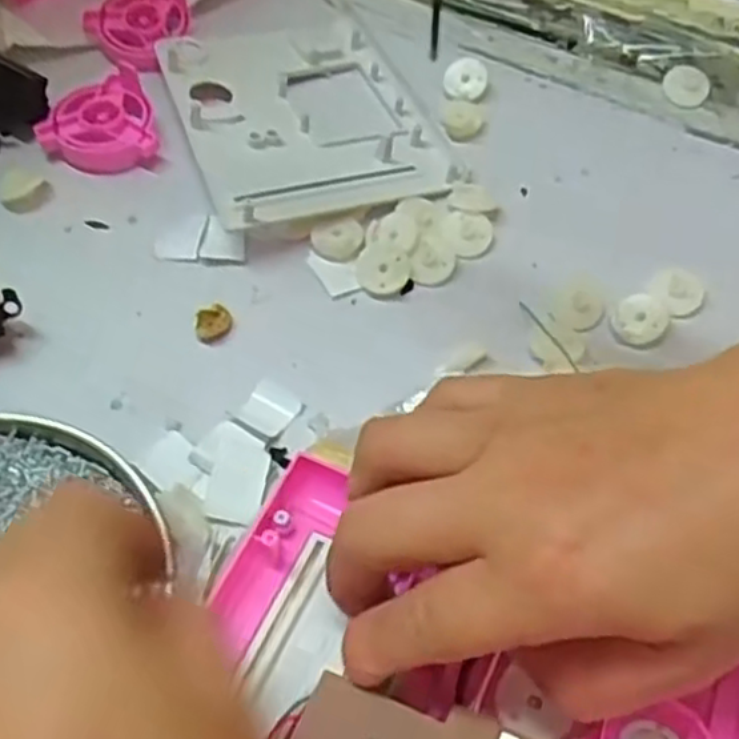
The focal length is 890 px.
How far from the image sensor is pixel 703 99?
461mm

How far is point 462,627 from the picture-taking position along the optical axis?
223 mm

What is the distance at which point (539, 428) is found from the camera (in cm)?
23.4

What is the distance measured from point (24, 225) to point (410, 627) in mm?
271

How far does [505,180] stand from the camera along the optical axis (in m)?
0.424

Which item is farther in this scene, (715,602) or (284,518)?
(284,518)

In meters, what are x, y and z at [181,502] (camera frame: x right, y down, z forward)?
(-0.067, 0.047, 0.316)

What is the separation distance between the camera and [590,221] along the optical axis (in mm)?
415

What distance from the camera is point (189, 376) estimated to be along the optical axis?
0.358 meters

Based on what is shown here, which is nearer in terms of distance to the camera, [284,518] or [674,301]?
[284,518]

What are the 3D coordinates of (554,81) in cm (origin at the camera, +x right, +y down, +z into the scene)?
(9.8, -15.3, 47.0)

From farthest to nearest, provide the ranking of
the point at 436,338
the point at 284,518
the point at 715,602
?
the point at 436,338, the point at 284,518, the point at 715,602

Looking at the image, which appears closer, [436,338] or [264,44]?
[436,338]

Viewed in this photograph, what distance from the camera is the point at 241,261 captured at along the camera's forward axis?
39.0 centimetres

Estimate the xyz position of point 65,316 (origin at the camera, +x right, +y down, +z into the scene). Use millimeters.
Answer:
(-128, -22, 373)

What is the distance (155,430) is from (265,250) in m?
0.100

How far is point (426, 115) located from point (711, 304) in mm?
163

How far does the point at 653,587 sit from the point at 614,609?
0.010 metres

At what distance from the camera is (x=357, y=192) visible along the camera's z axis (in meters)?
0.408

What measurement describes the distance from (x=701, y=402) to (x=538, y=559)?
0.190 ft

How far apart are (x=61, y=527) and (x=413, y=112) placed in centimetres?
32.0

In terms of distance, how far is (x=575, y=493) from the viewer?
0.214 m

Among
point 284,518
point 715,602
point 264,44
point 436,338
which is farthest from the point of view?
point 264,44
